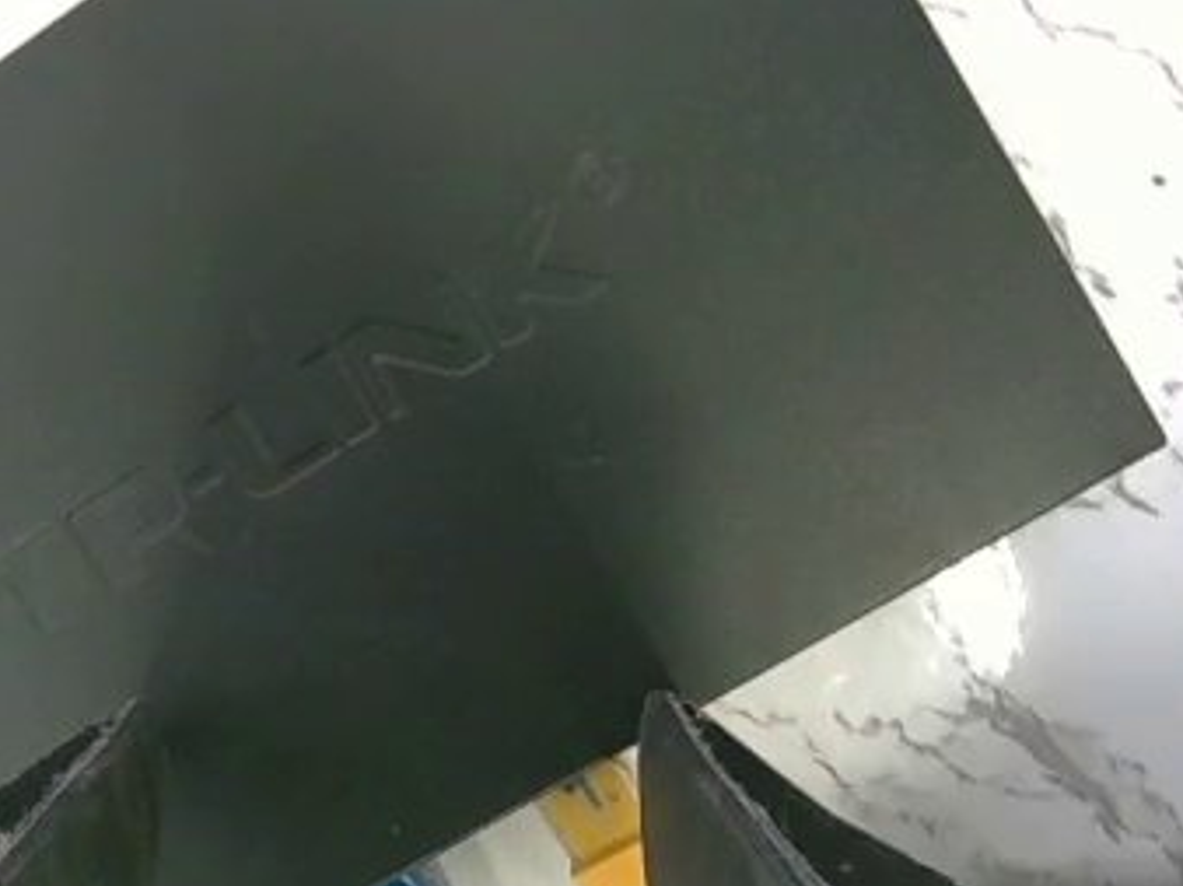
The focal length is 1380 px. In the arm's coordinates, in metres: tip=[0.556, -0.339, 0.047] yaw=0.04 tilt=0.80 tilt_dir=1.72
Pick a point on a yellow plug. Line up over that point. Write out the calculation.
Yellow plug: at (593, 810)
Where the gripper would land: (397, 719)
Gap right in the picture ≈ 0.021 m
Gap up in the picture ≈ -0.014 m
Picture right, in the arm's axes = (cos(yaw), sin(yaw)) = (cos(0.04), sin(0.04)) = (0.999, 0.040)
Picture up, in the arm's axes = (-sin(yaw), cos(yaw)) = (-0.040, 0.999)
Move = gap right * picture right + gap up * picture up = 0.021 * (0.999, 0.040) + (-0.014) * (-0.040, 0.999) = (0.022, -0.013) m
Target = tip + move = (0.556, -0.339) + (0.022, -0.013) = (0.578, -0.352) m
Length of the move = sqrt(0.022^2 + (-0.013)^2) = 0.026 m
Already lined up (within 0.02 m)? 0.026 >= 0.02, so no
